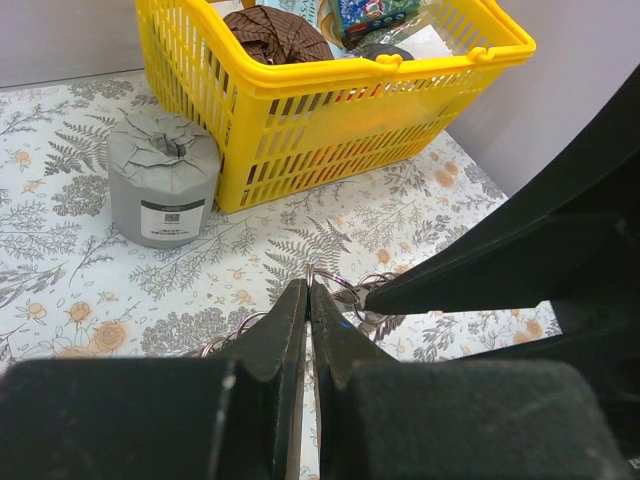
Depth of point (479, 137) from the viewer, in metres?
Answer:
0.774 metres
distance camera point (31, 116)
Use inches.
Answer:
19.0 inches
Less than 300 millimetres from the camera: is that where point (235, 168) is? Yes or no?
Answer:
no
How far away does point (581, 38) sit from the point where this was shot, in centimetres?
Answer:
59.8 centimetres
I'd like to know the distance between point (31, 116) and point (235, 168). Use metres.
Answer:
0.291 metres
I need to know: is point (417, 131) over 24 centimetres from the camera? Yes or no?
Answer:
yes
